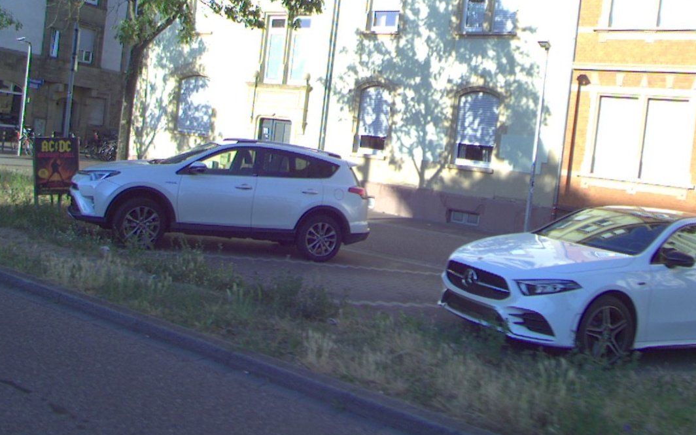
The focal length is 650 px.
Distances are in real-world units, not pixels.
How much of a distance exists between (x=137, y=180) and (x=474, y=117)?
36.6 feet

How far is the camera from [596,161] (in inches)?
625

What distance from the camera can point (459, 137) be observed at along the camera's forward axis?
17.9 m

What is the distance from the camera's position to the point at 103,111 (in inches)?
1659

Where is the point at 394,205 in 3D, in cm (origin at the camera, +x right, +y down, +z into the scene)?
(136, -34, 1877)

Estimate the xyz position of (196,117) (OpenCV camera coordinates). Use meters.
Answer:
(-5.48, -3.51, 23.40)

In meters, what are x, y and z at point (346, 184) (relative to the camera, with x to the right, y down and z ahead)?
(-0.02, -0.51, 10.14)

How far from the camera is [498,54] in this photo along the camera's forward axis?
17.1 meters

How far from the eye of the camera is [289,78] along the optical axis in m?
20.8

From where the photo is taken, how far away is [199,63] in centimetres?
2300

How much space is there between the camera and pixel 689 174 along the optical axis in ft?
48.0

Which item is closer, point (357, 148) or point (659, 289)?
point (659, 289)

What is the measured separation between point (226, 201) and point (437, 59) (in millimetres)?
10540

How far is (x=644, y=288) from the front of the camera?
19.1 ft

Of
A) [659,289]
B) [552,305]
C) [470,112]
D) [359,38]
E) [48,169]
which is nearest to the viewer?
[552,305]

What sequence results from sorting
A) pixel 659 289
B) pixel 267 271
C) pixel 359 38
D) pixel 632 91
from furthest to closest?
pixel 359 38
pixel 632 91
pixel 267 271
pixel 659 289

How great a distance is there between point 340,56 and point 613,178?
8.84 meters

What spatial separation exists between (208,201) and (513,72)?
10568mm

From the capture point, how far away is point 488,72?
56.6ft

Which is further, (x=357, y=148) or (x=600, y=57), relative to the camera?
(x=357, y=148)

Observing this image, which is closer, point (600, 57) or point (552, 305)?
point (552, 305)

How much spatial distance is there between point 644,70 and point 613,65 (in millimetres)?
702

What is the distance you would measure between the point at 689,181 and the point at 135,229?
12205 mm
